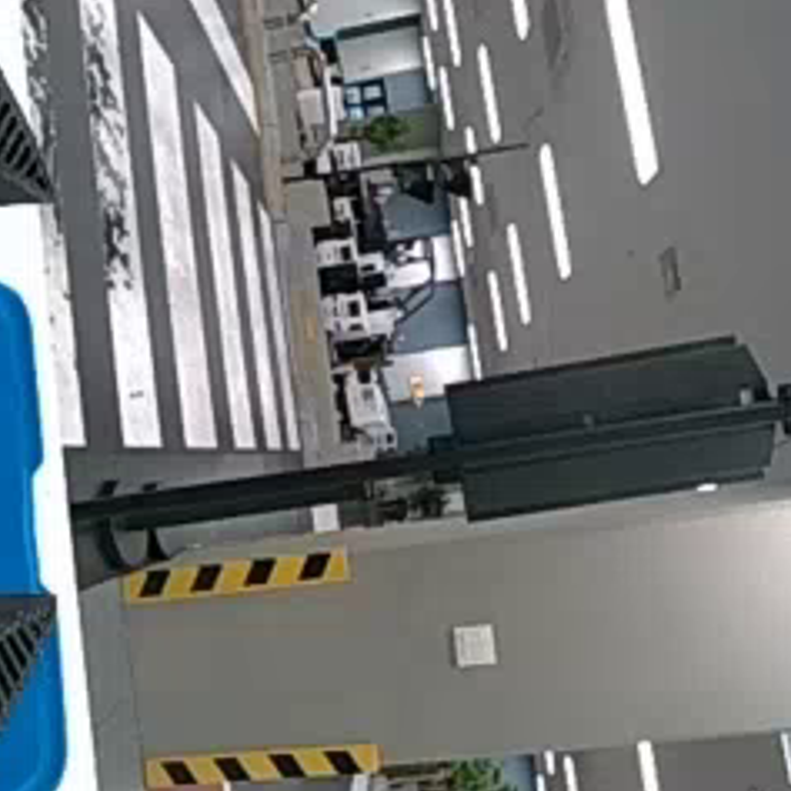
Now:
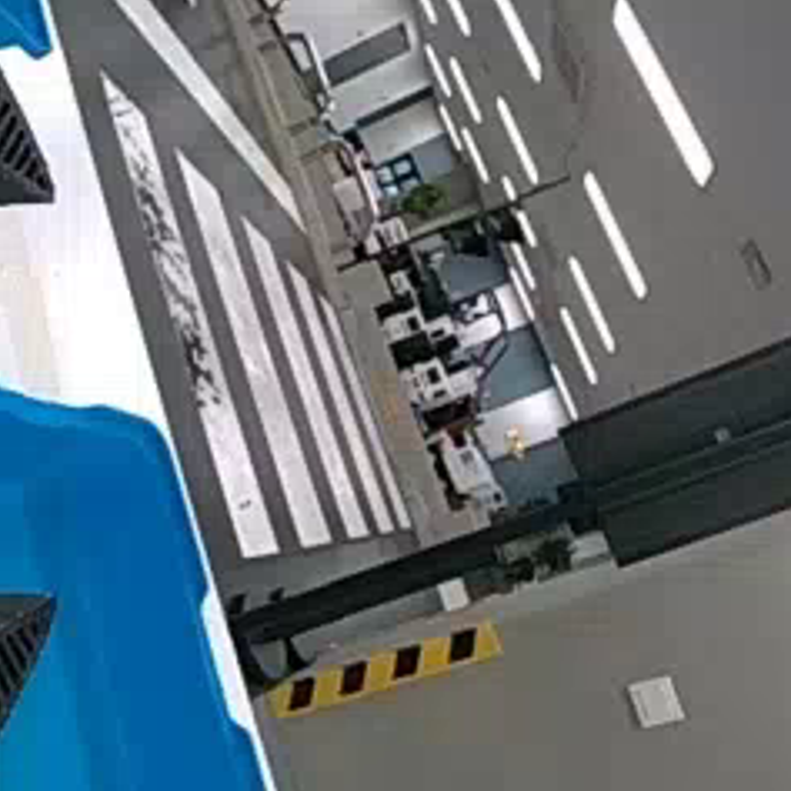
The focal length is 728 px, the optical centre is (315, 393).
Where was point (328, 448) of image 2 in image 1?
[233, 357]
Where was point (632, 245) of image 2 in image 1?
[568, 225]
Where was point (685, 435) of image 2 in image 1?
[555, 415]
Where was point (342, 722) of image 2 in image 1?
[188, 616]
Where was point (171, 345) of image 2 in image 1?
[91, 219]
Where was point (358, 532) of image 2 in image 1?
[246, 443]
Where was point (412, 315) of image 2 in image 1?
[346, 244]
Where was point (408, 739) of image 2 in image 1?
[246, 641]
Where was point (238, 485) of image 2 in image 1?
[133, 374]
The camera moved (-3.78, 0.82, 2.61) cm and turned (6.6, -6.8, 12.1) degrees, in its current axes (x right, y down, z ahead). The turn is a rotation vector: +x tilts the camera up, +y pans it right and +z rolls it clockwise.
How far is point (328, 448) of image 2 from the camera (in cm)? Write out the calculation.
Same point in image 1: (233, 357)
Lens distortion: small
Corrected for the turn = (233, 357) rotated by (-6.6, 6.8, -12.1) degrees = (322, 449)
Shift in x = 322 − 328 = -6 px, too small to triangulate
Depth ≈ 461.3 cm
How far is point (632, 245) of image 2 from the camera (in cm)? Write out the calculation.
Same point in image 1: (568, 225)
Lens distortion: small
Corrected for the turn = (568, 225) rotated by (-6.6, 6.8, -12.1) degrees = (627, 246)
Shift in x = 627 − 632 = -5 px, too small to triangulate
Depth ≈ 613.4 cm
